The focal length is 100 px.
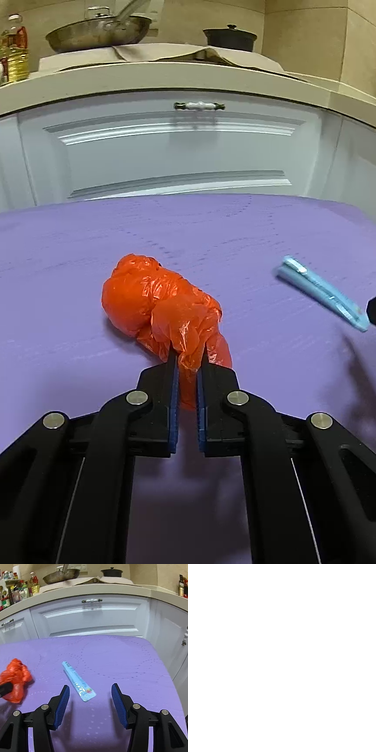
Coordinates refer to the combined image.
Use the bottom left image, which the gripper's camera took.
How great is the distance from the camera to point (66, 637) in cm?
31.3

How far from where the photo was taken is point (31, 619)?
20.88 inches

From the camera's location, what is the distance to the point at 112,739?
0.10 metres

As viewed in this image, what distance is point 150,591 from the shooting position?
1.607 ft

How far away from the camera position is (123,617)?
61.9 cm

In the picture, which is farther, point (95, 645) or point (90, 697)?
point (95, 645)

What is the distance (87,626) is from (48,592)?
329mm

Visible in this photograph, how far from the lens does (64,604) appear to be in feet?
1.71

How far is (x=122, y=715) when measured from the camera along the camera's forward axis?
71 millimetres

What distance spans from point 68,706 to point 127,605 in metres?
0.65

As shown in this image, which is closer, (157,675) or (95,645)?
(157,675)

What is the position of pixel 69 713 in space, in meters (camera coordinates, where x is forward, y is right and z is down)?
(0.128, -0.034, 0.080)

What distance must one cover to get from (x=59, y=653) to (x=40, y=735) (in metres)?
0.22

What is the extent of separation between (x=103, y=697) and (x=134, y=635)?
68.4cm

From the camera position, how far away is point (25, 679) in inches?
6.09

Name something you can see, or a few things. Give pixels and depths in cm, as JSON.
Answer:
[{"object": "single light-blue wrapper", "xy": [78, 681], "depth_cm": 16.1}]

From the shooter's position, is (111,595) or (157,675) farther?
(111,595)

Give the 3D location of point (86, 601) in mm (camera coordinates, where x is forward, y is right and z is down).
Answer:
(513, -38, -323)
